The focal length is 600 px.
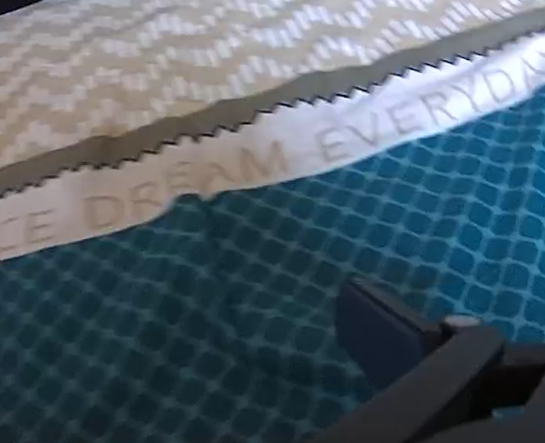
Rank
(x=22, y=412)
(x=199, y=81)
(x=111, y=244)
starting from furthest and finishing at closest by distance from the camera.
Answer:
(x=199, y=81)
(x=111, y=244)
(x=22, y=412)

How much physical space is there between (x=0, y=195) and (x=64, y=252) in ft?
0.172

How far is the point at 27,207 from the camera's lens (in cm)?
25.0

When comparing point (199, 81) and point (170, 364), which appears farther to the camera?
point (199, 81)

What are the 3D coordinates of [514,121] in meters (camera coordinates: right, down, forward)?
(0.106, -0.039, 0.248)

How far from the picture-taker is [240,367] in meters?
0.192

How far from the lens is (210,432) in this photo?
0.579ft

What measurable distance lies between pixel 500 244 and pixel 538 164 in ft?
0.138

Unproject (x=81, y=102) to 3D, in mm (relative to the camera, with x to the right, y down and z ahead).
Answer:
(-95, -60, 293)

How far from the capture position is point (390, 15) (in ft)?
1.019

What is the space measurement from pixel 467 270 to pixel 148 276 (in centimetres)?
11.2

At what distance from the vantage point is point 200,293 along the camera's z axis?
0.207 meters

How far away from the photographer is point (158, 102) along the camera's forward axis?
28.6 centimetres

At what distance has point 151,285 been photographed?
212 millimetres

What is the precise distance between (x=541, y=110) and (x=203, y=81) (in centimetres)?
16.0

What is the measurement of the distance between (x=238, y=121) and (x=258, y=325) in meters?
0.107

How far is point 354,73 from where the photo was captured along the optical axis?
283mm

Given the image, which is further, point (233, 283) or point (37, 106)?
point (37, 106)

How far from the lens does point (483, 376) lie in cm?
8.5

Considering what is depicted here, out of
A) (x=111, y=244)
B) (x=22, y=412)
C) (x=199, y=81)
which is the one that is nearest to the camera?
(x=22, y=412)

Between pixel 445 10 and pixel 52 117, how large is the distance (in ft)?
0.705

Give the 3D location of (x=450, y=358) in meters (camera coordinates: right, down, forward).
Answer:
(0.026, 0.020, 0.085)

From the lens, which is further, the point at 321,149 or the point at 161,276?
the point at 321,149
